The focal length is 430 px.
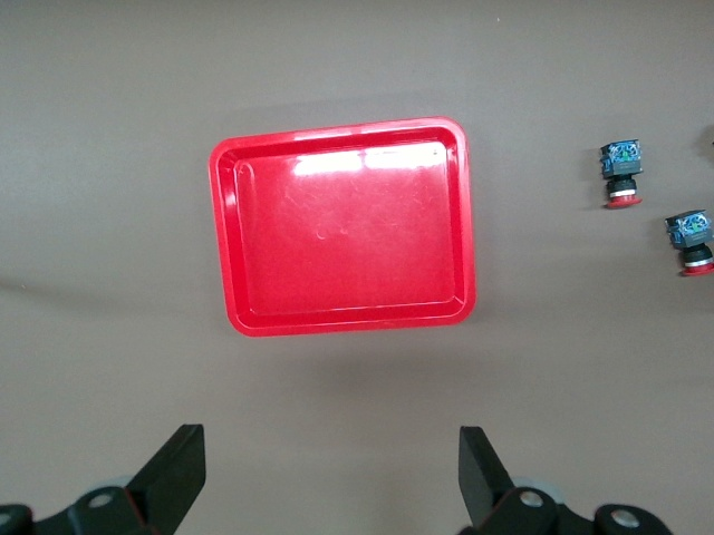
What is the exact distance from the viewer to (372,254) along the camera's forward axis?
0.59m

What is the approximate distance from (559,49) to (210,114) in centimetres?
45.8

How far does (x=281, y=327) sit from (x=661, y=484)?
0.57 meters

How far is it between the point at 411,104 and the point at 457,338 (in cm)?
31.8

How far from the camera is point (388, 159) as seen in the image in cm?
56.8

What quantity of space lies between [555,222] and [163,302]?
0.55 metres

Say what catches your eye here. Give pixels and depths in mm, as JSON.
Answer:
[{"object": "red tray", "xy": [346, 323], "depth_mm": 580}]

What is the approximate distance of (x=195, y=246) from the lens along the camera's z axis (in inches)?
23.94

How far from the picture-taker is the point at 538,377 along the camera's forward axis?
59.4 cm

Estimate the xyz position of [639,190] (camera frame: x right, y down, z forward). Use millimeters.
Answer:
(359, -106, 551)

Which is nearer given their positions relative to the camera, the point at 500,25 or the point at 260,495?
the point at 500,25

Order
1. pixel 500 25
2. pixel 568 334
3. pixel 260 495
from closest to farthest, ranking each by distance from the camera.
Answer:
pixel 500 25 < pixel 568 334 < pixel 260 495

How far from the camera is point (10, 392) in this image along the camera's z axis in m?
0.66

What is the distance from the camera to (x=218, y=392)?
636 mm

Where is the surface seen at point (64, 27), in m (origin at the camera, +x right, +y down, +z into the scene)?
(-0.401, -0.332, 0.581)

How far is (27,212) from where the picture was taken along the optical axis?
62.1 cm

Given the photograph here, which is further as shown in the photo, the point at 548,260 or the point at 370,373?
the point at 370,373

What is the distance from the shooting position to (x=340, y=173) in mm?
575
